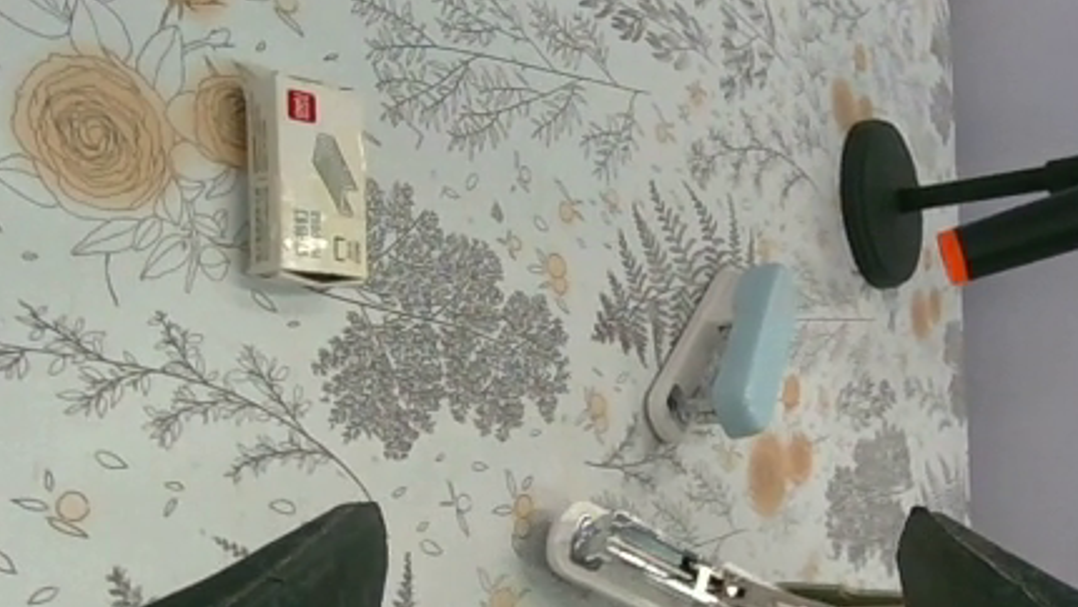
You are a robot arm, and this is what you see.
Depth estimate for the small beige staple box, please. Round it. 27 cm
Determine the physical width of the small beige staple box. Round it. 3 cm
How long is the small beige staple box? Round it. 6 cm
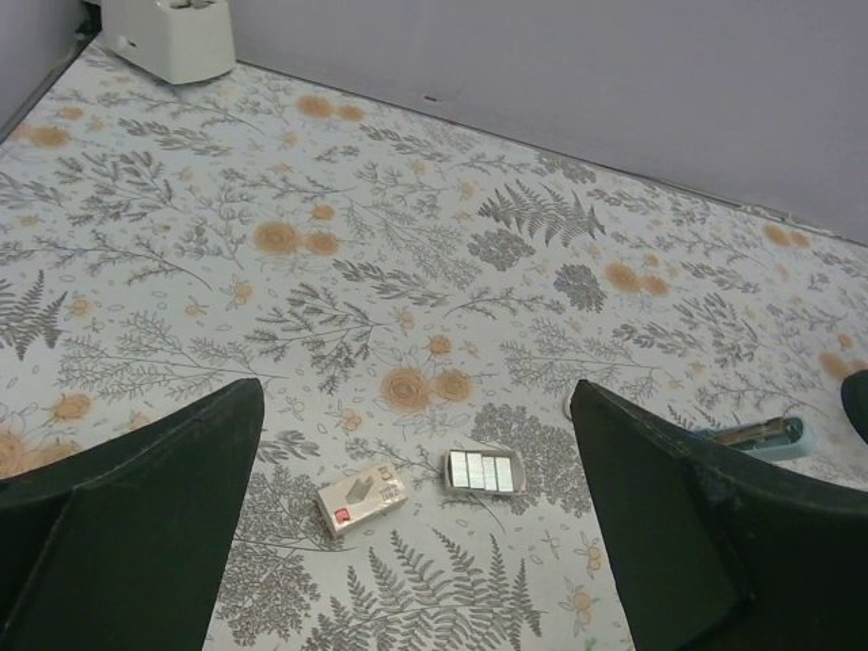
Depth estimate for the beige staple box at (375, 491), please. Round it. 36 cm
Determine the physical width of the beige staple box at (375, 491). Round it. 3 cm
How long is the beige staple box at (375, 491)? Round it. 5 cm
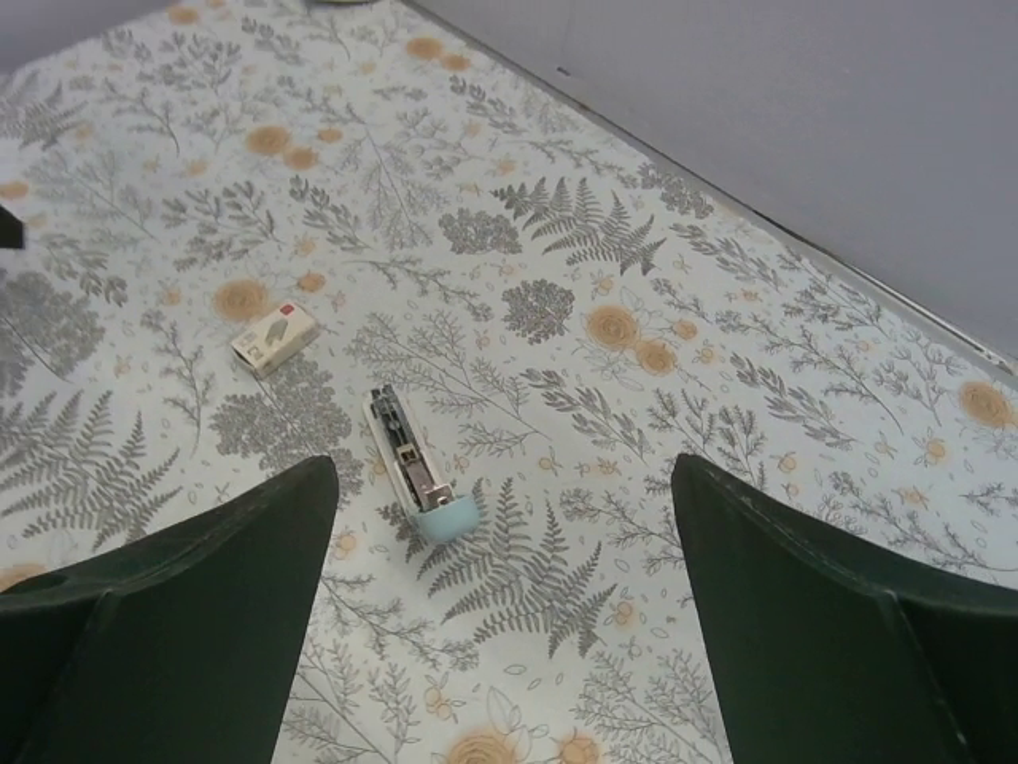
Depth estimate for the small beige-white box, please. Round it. 44 cm
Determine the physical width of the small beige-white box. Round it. 3 cm
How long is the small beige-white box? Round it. 6 cm
